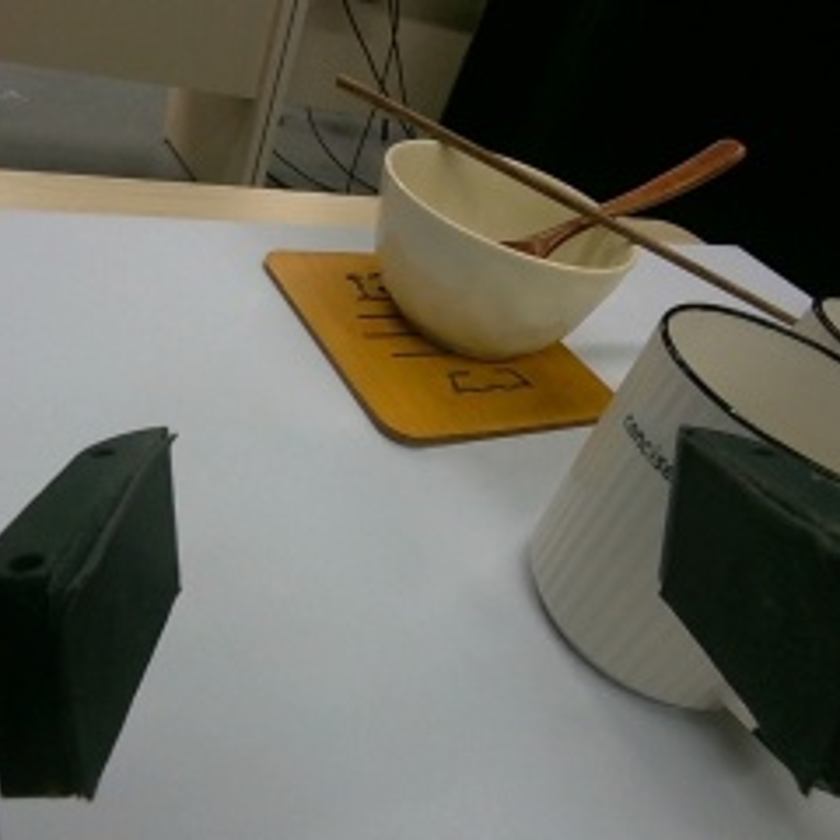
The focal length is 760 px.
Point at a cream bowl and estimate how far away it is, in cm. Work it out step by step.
Location: (498, 302)
Edge pixels: (380, 211), (582, 317)
Size in pixels = √((582 - 380)² + (317 - 211)²) = 228 px
Physical size ≈ 9.6 cm
Depth = focal length · physical size / size in pixels = 760 · 9.6 / 228 = 32.0 cm
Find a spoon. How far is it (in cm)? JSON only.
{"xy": [722, 152], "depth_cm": 37.0}
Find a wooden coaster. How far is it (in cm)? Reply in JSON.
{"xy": [439, 397], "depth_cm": 31.8}
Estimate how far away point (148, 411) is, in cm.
26.3
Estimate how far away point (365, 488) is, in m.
0.266
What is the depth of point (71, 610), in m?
0.064
